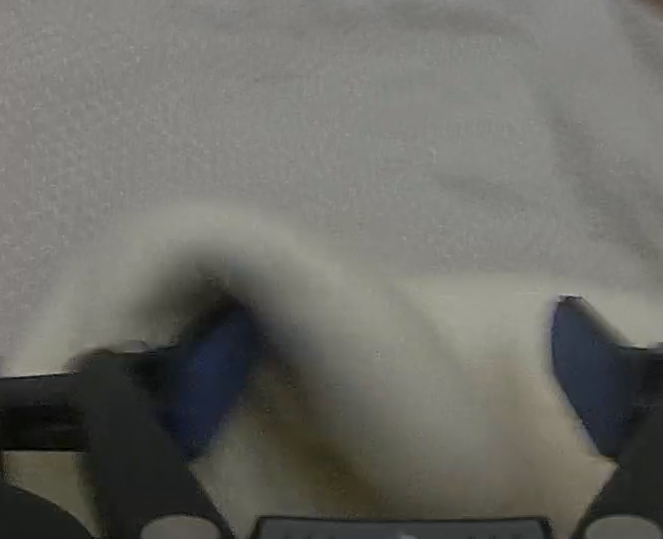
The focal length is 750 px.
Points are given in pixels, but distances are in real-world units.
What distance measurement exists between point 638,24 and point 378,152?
23.4cm

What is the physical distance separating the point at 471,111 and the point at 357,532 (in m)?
0.265

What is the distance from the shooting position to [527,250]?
0.266m

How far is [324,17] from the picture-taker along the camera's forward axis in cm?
31.1

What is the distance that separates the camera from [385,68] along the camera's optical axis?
30.6 cm

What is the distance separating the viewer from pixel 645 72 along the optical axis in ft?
1.239

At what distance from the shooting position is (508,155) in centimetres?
29.8

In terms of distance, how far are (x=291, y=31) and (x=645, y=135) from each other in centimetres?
18.0

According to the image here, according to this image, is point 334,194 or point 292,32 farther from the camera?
point 292,32

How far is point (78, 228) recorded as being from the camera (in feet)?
0.674

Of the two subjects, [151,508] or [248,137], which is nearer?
[151,508]

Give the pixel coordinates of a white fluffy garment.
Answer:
(397,341)

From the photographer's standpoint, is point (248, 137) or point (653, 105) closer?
point (248, 137)

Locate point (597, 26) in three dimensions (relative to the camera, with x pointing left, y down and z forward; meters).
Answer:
(-0.149, -0.134, 0.386)

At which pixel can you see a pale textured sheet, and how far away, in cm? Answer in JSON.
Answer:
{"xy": [55, 69], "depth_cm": 24.2}

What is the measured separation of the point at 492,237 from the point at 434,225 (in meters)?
0.023

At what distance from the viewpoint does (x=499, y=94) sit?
0.322 metres

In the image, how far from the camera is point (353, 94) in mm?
288

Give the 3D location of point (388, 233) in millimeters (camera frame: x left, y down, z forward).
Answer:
(-19, -12, 247)
